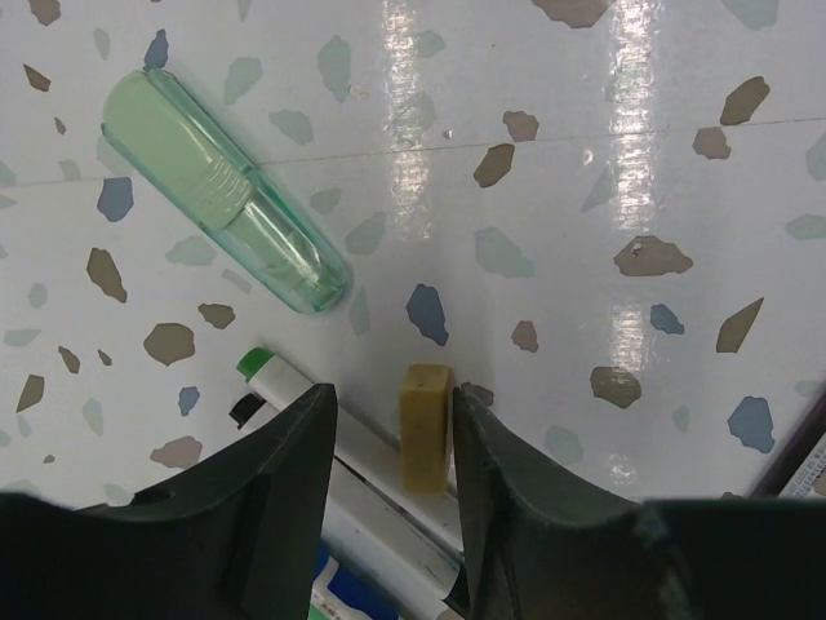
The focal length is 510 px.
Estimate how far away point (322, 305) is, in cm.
15.0
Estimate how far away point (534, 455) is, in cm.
9.3
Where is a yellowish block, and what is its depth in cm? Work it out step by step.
Position in the image: (429, 381)
Edges: (425, 364), (425, 492)
Apparent span = 492 - 364 = 128 px
Physical span ≈ 3.9 cm
Depth = focal length × physical span / apparent span = 510 × 3.9 / 128 = 15.5 cm
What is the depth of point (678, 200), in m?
0.14
